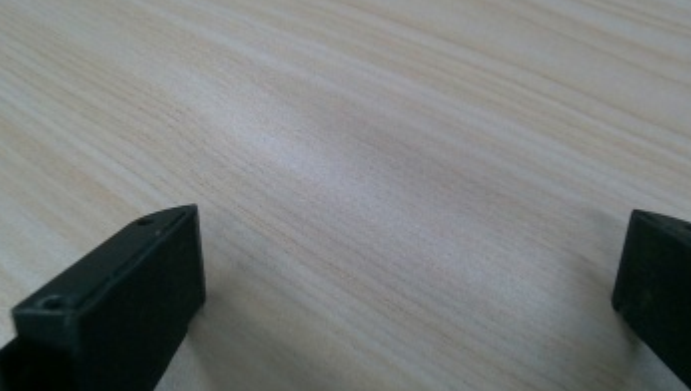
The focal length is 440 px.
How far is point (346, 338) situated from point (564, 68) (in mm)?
101

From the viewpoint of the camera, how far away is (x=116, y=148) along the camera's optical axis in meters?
0.125

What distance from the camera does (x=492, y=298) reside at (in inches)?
3.99

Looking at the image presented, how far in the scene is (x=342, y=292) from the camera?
10.4 centimetres

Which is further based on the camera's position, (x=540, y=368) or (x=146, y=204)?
(x=146, y=204)

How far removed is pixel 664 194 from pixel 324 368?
97 mm

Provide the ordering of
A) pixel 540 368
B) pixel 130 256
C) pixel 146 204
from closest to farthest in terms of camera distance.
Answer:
pixel 130 256, pixel 540 368, pixel 146 204

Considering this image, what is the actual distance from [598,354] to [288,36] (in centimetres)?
12.2

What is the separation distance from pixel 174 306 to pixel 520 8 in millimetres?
134

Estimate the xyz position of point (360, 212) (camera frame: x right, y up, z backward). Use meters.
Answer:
(0.004, -0.004, -0.112)

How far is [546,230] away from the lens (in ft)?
0.352

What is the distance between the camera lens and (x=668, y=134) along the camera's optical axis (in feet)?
0.382

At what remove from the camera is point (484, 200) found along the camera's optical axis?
0.112 metres

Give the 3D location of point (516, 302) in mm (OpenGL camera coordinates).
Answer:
(40, -25, -101)

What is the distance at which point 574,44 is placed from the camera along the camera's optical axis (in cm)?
13.1

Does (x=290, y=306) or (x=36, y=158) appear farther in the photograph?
(x=36, y=158)

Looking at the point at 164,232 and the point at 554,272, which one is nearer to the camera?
the point at 164,232

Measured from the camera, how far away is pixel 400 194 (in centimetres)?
11.4

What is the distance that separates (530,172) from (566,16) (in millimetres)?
61

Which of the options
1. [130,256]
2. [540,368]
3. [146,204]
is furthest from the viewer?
[146,204]

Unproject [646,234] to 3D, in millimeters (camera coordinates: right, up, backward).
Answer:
(55, -7, -76)

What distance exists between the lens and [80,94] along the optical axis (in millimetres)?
134

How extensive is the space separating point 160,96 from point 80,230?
44mm
